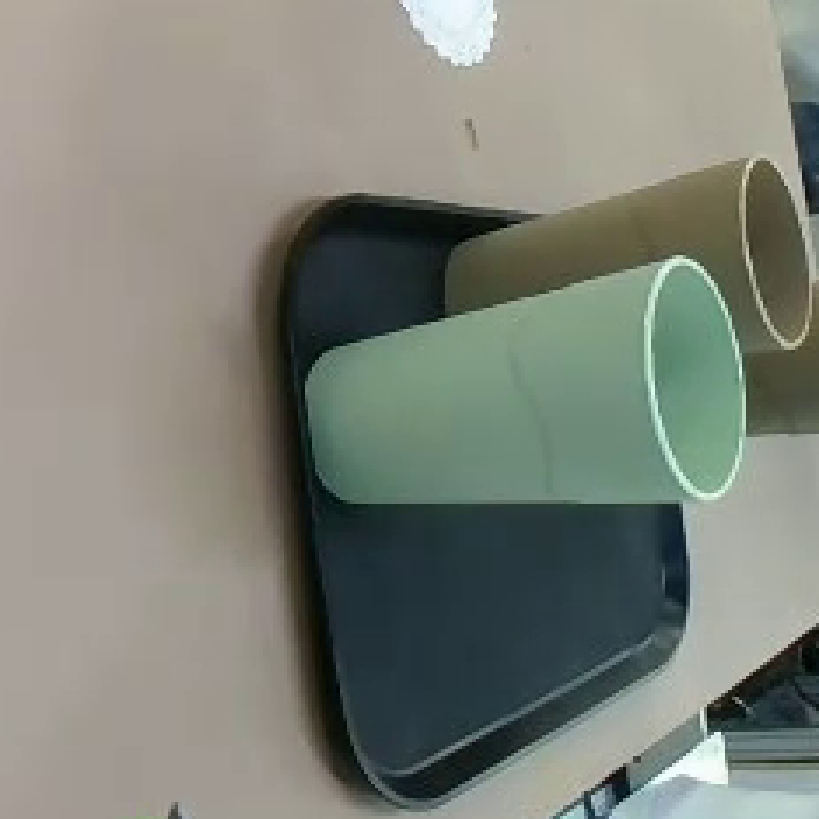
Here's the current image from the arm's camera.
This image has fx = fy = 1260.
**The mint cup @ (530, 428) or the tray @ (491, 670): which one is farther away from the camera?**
The more distant is the tray.

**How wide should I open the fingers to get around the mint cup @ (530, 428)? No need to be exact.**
3 inches or so.

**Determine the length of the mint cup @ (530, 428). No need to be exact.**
7 inches, roughly.

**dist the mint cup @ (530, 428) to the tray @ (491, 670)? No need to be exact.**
My estimate is 8 inches.

